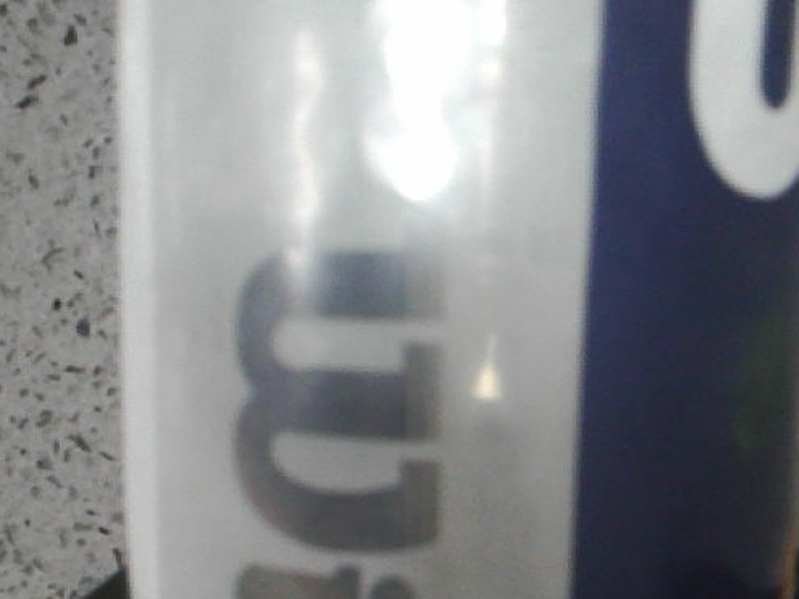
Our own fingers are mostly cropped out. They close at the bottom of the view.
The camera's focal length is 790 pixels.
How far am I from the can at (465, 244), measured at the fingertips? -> The straight-line distance between the gripper tips and the can at (465, 244) is 69mm.
